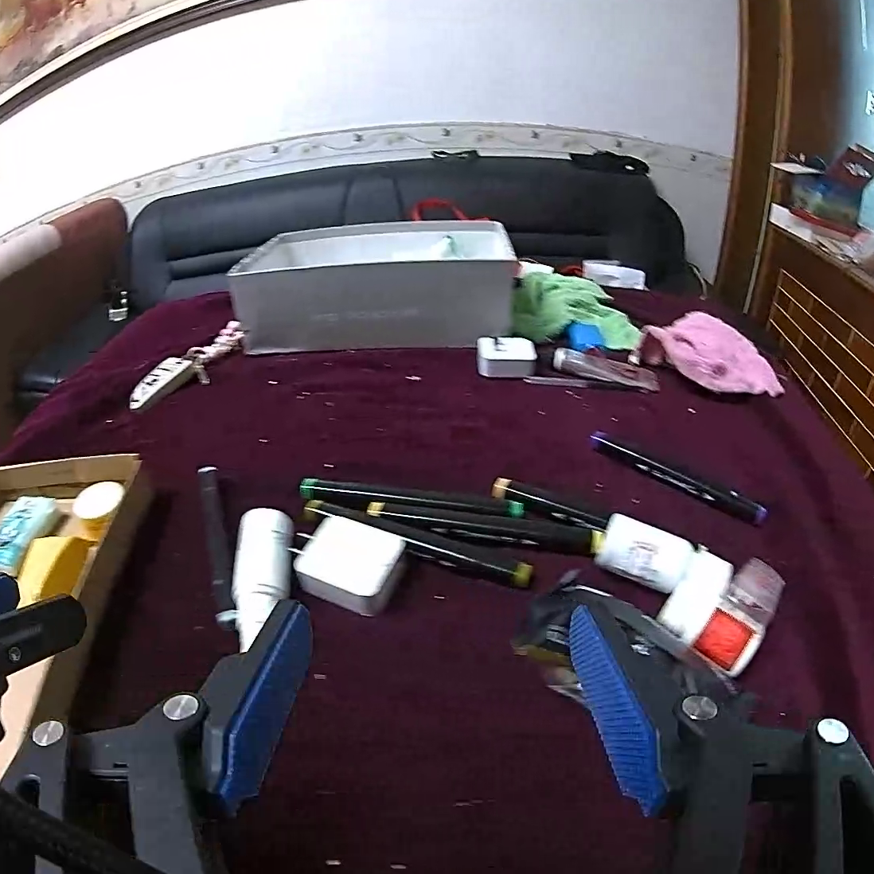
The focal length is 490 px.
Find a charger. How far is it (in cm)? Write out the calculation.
Pixel: (352, 562)
Edge pixels: (305, 544), (397, 583)
Size in pixels = sqrt((397 - 305)^2 + (583 - 544)^2) = 100 px
Real size ≈ 5.8 cm
Depth = focal length * real size / size in pixels = 490 * 5.8 / 100 = 28.4 cm
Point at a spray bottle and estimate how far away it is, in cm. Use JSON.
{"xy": [260, 562], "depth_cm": 26.2}
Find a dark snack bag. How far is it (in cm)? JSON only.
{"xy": [547, 626], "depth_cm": 22.1}
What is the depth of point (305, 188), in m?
1.248
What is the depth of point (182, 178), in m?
1.343
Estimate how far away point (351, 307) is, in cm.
45.4
